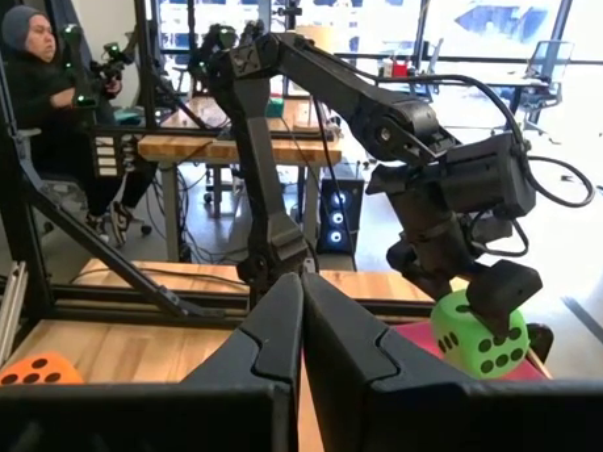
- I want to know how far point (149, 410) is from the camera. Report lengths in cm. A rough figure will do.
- About 3 cm
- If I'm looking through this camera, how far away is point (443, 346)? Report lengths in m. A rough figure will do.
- About 0.47 m
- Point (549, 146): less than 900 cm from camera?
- Yes
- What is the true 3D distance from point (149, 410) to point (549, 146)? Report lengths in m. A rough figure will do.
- About 5.22 m
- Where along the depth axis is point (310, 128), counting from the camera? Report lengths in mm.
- About 1764 mm
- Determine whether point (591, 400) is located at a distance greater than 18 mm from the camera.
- Yes
